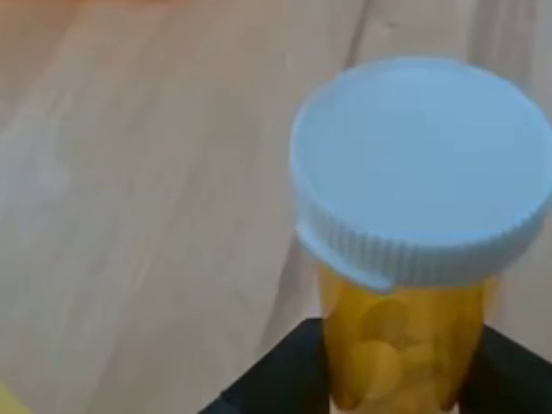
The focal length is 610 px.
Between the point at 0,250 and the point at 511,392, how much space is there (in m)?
0.199

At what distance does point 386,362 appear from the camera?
7.6 centimetres

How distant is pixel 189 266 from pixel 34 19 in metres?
0.182

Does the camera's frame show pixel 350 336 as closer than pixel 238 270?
Yes

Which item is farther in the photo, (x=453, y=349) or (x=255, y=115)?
(x=255, y=115)

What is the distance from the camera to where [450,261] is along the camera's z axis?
0.184ft

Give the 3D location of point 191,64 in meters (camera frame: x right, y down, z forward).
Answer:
(-0.035, -0.060, 0.266)

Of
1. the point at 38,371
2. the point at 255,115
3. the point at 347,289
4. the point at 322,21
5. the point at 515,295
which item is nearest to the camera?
the point at 347,289

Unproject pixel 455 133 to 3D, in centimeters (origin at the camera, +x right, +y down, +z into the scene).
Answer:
(1.9, -0.8, 6.2)

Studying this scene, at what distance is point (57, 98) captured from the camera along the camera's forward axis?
10.78 inches

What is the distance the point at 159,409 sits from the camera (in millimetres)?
174

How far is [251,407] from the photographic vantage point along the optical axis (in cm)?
7.1

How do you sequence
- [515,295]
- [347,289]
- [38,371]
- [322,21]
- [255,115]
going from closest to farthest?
[347,289]
[515,295]
[38,371]
[255,115]
[322,21]

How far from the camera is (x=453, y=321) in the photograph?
69 mm

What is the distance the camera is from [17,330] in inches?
8.00

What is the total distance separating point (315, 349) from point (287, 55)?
0.606 feet

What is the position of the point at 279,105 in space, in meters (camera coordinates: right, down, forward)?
(0.002, -0.039, 0.238)

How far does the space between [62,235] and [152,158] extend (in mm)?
43

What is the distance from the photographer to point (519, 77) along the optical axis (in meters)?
0.218

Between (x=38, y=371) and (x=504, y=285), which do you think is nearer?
(x=504, y=285)

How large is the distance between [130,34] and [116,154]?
0.075 m

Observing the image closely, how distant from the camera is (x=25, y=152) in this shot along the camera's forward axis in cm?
25.6

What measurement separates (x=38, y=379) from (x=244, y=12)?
176mm
